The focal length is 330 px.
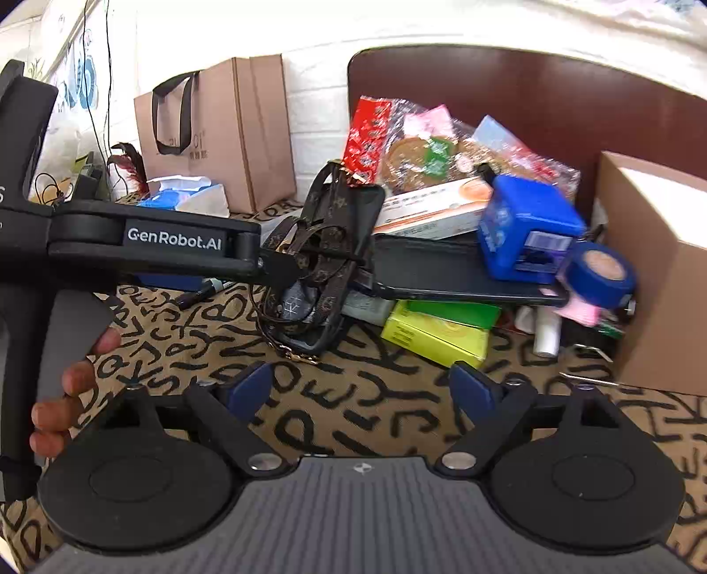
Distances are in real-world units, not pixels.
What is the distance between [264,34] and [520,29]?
419mm

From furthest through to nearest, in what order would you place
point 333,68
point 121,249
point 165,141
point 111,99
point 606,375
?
point 111,99 > point 165,141 > point 333,68 > point 606,375 > point 121,249

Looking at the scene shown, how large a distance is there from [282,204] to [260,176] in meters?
0.065

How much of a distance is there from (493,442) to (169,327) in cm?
29.5

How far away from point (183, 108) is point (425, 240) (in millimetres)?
463

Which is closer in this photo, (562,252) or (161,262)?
(161,262)

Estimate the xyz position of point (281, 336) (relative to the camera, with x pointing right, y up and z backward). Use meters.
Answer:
(-0.060, -0.037, -0.237)

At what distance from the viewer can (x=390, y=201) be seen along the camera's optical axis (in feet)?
0.944

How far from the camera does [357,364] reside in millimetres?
223

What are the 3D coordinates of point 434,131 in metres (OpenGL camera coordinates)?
(0.072, 0.157, -0.303)

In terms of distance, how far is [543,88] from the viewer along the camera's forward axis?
0.310 metres

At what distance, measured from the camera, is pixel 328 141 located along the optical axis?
50.4cm

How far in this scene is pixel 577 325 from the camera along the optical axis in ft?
0.684

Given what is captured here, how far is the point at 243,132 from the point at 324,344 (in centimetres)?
36.3

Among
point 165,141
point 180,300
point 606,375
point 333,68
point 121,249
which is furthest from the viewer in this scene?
point 165,141

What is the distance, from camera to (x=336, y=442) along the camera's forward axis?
171 mm

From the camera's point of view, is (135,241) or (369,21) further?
(369,21)

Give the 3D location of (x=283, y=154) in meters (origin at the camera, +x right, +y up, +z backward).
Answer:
(-0.133, 0.224, -0.519)

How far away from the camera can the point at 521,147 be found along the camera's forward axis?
32.2 centimetres

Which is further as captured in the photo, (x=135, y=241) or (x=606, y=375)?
(x=606, y=375)

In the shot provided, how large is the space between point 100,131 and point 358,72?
36.25 inches

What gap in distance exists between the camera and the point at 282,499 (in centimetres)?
4.6

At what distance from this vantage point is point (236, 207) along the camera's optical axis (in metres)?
0.494
